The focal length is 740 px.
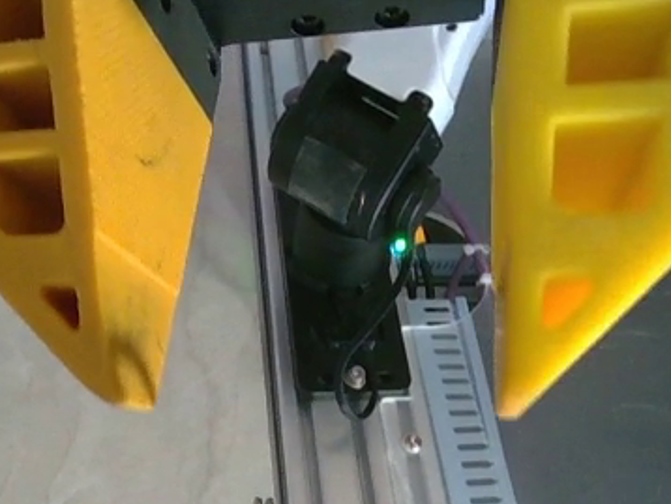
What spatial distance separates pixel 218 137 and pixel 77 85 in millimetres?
481

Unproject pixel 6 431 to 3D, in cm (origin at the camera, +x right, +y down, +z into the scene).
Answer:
(-18.3, 10.0, 38.7)

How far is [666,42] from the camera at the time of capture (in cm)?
8.2

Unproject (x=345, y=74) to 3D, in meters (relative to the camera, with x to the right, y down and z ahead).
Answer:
(0.004, -0.088, 0.381)

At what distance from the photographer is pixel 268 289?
480 mm

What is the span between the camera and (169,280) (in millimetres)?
111

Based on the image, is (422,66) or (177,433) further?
(177,433)

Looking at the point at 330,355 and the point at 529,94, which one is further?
the point at 330,355

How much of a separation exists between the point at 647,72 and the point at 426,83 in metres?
0.297

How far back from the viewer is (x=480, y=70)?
655mm

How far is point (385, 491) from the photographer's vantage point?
0.407m

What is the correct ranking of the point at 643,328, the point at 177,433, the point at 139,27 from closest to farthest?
the point at 139,27 < the point at 177,433 < the point at 643,328

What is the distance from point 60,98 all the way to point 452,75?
0.314 meters

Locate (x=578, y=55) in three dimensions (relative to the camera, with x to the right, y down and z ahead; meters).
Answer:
(0.026, -0.021, 0.084)

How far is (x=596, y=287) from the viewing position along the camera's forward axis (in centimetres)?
8.1

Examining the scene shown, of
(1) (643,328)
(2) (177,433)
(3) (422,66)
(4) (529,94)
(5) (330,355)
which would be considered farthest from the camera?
(1) (643,328)

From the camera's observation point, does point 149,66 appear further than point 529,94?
Yes

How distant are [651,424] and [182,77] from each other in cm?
42.9

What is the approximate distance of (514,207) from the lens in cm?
8.2

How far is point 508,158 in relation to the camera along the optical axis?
84mm

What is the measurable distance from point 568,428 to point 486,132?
0.846ft

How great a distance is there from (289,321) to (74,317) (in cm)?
37.4

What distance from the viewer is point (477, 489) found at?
0.418 meters
